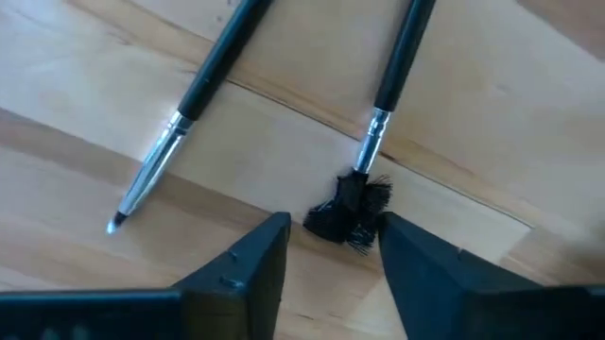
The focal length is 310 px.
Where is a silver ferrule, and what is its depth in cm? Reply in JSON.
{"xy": [371, 145], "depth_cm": 8.7}
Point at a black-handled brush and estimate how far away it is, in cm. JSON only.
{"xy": [338, 220], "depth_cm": 9.7}
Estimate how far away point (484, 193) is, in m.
0.098
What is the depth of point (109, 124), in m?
0.080
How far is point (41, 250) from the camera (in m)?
0.098
